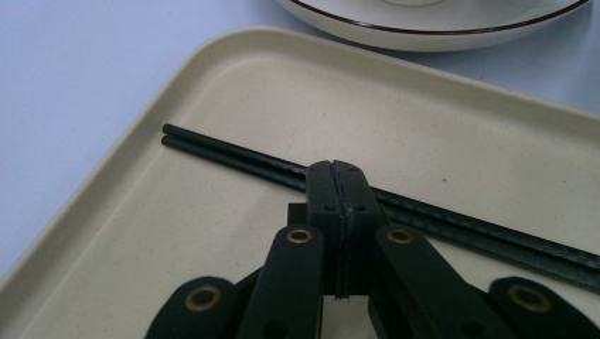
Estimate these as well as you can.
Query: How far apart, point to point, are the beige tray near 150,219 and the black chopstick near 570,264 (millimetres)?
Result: 144 millimetres
